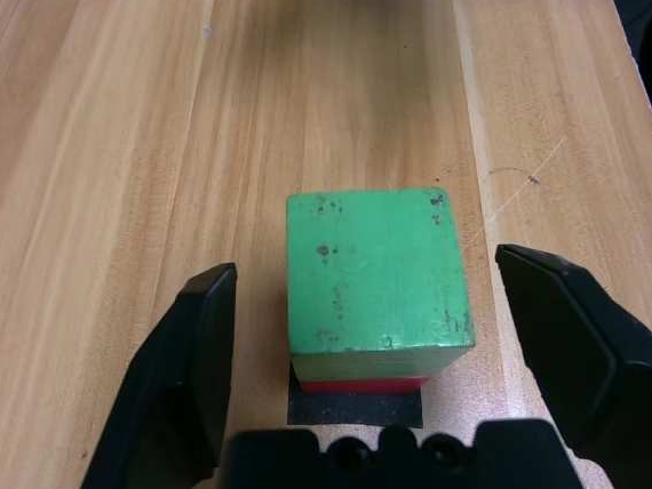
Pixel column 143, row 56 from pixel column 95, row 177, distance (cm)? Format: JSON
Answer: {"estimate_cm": 7.8}
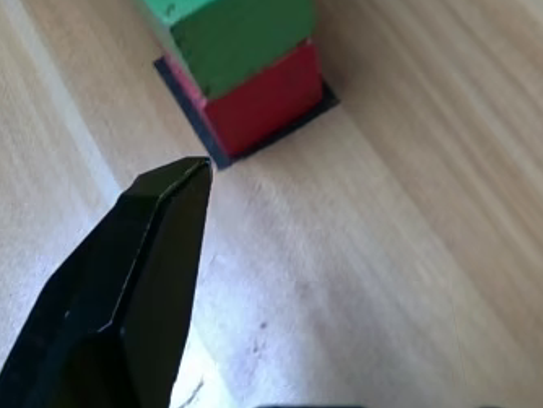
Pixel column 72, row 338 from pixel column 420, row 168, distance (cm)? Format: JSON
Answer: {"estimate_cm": 15.3}
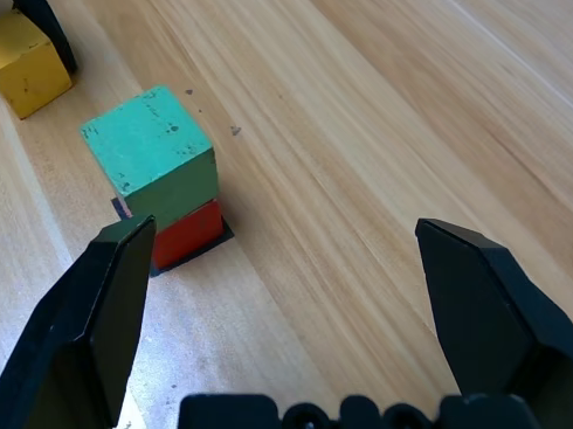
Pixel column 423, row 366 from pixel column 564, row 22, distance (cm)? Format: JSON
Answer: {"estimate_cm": 26.6}
